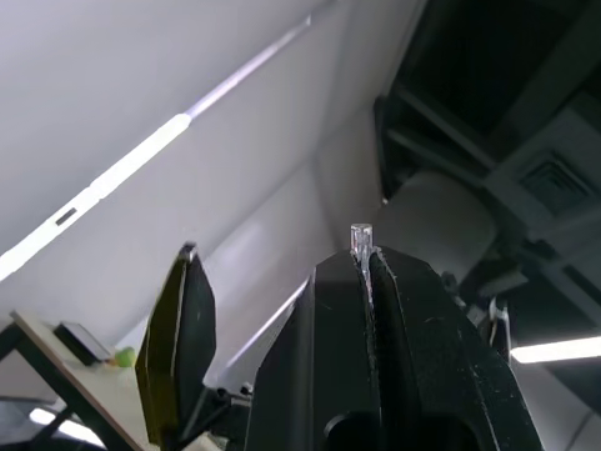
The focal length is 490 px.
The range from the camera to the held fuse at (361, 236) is 102 mm.
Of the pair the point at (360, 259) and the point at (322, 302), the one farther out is the point at (360, 259).
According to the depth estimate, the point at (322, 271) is 82 mm from the camera.
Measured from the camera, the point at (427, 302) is 73 mm away.
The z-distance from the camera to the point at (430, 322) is 69 mm.
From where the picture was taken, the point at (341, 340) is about 66 mm away.
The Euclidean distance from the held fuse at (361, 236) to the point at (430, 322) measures 36 mm.
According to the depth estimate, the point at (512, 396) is 60 mm from the camera.
